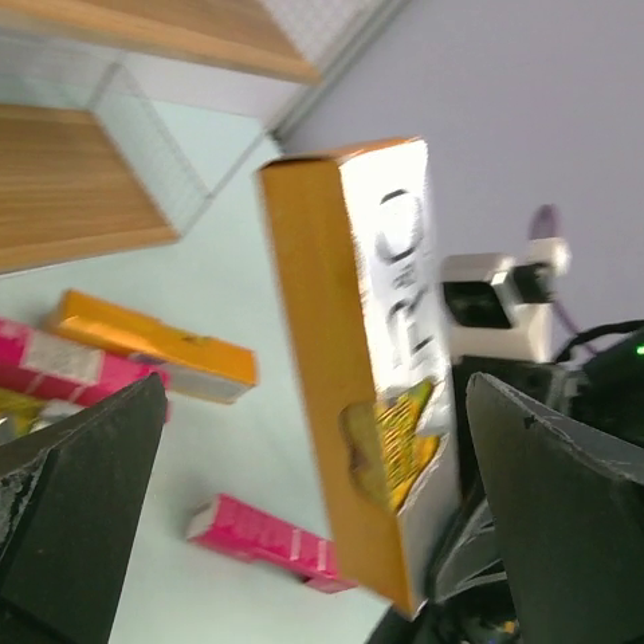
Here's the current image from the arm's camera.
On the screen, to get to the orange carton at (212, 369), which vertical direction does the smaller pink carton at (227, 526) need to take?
up

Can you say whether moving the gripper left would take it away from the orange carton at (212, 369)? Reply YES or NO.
NO

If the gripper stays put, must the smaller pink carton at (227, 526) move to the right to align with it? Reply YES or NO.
YES

